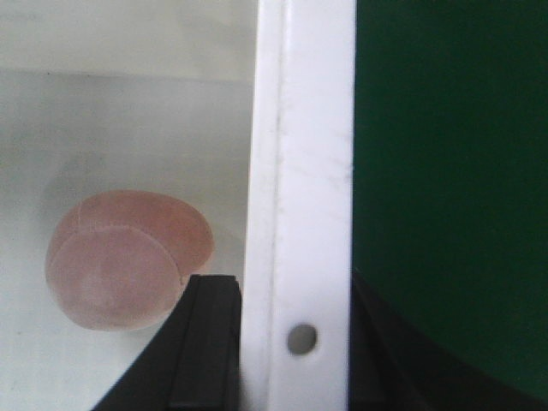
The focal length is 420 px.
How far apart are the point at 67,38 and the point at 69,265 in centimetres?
13.4

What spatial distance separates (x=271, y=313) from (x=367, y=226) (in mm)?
309

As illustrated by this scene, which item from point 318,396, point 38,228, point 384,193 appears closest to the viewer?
point 318,396

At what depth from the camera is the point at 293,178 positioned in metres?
0.08

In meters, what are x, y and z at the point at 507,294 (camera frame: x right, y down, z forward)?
(0.195, 0.086, 0.358)

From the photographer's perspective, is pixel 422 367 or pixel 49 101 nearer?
pixel 422 367

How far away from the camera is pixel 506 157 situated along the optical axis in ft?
1.29

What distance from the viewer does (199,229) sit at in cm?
25.5

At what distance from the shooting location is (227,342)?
85 mm

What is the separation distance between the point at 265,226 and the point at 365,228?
0.30m

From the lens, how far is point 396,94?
1.325 feet

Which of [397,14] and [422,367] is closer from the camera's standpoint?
[422,367]

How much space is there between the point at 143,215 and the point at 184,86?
118 mm

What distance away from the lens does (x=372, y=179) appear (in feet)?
1.27

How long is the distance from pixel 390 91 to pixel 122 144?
252 mm

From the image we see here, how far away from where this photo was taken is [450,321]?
352mm

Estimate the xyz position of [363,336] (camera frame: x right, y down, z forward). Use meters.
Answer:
(0.018, 0.030, 0.087)

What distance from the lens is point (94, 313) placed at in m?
0.23

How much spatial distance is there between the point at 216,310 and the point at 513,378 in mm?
342

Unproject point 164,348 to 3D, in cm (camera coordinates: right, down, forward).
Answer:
(-2.1, 3.1, 8.3)

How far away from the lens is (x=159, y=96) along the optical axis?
311 millimetres

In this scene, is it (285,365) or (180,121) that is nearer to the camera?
(285,365)

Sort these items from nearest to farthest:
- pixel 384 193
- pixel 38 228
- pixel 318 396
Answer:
pixel 318 396 < pixel 38 228 < pixel 384 193
